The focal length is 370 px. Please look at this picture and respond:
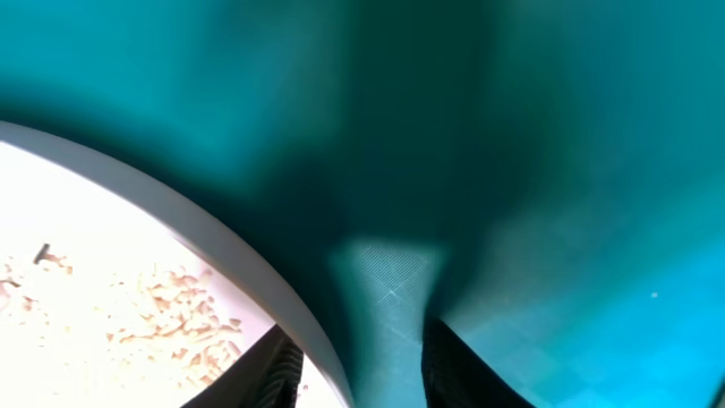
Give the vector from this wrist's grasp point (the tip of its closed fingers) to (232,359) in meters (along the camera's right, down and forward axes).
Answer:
(-0.033, 0.007, 0.001)

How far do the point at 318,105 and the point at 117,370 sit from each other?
9.2 centimetres

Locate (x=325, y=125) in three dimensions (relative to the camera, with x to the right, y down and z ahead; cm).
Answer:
(-0.8, -1.6, 7.4)

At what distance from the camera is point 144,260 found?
0.280 ft

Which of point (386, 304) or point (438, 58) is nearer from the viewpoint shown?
point (438, 58)

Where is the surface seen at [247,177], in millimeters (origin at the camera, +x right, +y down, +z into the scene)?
(-25, -6, 80)

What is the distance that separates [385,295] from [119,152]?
6.9cm

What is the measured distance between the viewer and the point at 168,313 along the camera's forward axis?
9.1 centimetres

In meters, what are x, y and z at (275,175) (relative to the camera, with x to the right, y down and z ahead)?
(-0.019, -0.006, 0.079)

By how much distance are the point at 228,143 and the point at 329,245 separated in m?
0.03

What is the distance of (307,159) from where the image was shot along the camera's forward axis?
0.08m

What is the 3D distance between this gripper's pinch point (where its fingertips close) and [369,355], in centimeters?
1.0

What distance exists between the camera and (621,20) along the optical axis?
0.208 feet

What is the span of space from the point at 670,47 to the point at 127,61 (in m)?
0.10

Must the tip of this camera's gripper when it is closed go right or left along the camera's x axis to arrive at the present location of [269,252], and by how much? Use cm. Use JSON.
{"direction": "left", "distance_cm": 2.2}

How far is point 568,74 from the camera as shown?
0.221 ft

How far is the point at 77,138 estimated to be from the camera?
78mm

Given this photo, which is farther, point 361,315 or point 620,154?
point 361,315

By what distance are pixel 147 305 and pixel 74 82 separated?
0.173 ft

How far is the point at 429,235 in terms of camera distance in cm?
8.3

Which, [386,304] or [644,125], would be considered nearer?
[644,125]

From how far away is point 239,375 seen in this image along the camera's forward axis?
6.3cm

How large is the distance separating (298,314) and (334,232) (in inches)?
0.83

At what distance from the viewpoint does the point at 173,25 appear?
0.219ft
